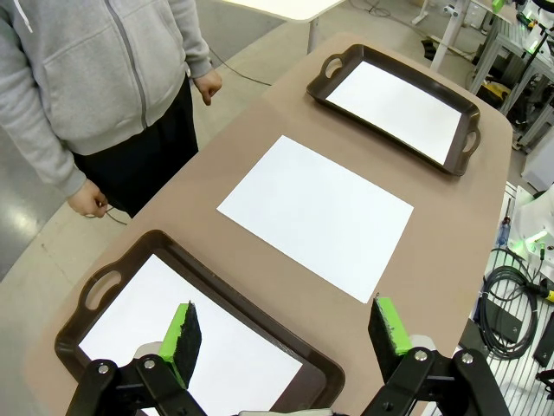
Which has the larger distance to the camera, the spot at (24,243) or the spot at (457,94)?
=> the spot at (24,243)
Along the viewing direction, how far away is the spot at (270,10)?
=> 909 mm
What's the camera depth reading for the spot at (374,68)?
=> 745 mm
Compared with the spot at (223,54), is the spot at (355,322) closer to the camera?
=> yes
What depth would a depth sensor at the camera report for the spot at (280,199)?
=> 558 mm
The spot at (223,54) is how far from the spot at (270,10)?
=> 1348 mm
